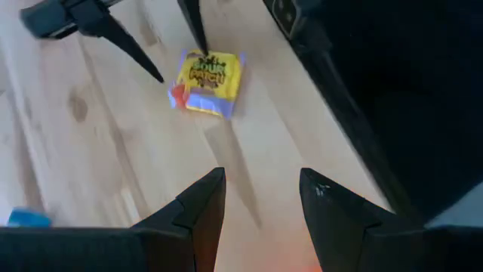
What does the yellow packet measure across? 65 mm
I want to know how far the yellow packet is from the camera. 259 mm
